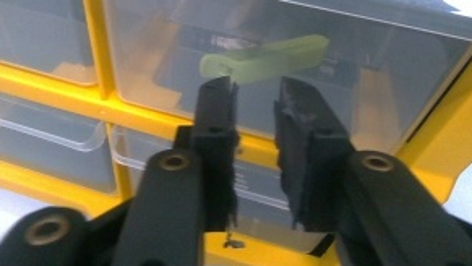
Query: What is the true length of the light green clip, not its size in pixels? I need it in cm.
Result: 4.2
Query: For the light green clip and the drawer near <265, 218>, whose distance to the camera is larger?
Result: drawer
Query: Say how far the light green clip near <271, 60> is from the drawer near <265, 218>. I need it in cm.
Result: 12.0
